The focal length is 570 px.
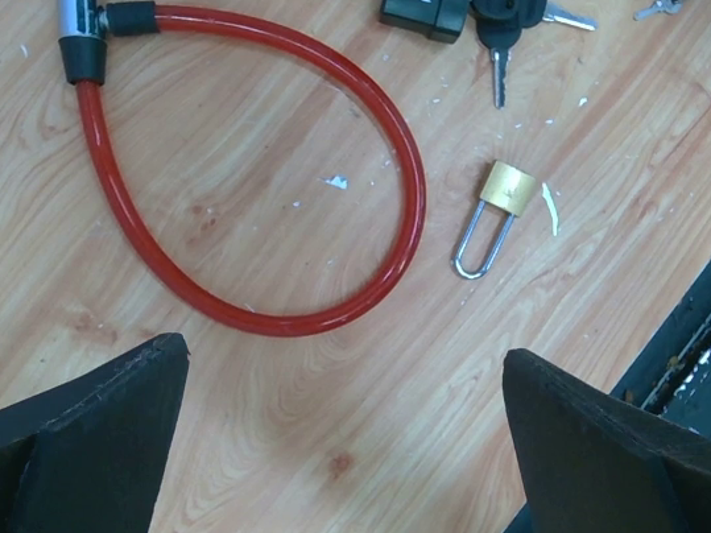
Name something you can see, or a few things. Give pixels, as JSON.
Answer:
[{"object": "cable lock", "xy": [409, 185]}]

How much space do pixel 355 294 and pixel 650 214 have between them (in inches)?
7.99

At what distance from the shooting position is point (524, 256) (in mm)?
365

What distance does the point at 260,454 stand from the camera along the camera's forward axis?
1.124ft

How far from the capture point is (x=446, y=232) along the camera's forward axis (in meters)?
0.357

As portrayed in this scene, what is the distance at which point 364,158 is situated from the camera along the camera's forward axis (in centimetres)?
34.8

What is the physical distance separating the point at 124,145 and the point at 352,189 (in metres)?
0.135

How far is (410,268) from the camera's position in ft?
1.161

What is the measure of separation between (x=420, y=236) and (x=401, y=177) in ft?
0.126

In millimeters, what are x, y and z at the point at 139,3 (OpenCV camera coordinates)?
(-118, -143, 309)

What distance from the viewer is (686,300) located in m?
0.389

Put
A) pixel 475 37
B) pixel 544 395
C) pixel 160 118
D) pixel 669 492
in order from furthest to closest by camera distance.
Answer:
pixel 475 37
pixel 160 118
pixel 544 395
pixel 669 492

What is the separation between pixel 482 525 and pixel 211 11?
1.162 ft

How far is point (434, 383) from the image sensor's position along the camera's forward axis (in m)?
0.358

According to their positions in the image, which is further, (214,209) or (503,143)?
(503,143)

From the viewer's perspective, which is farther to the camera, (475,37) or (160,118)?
(475,37)

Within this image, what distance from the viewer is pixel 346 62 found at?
335 millimetres

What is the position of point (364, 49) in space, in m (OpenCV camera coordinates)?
(0.005, -0.130, 0.347)
